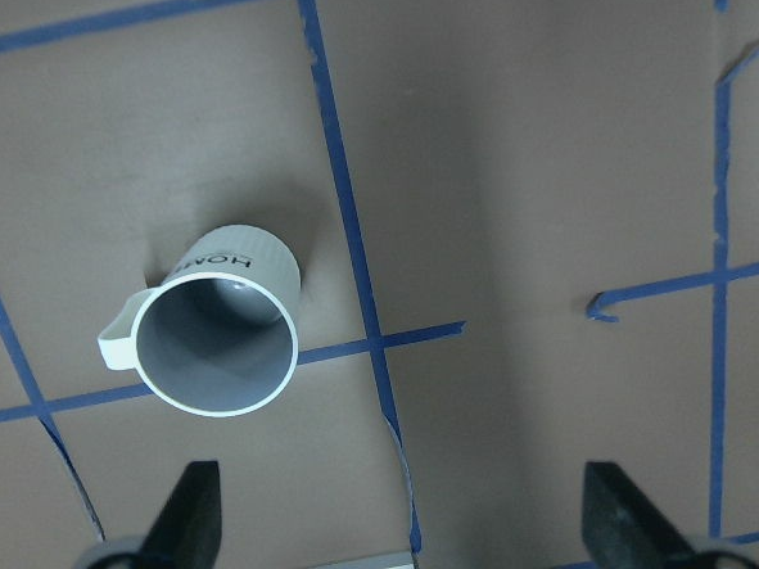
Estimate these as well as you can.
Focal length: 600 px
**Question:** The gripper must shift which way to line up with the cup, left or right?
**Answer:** Left

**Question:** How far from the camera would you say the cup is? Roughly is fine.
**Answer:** 14in

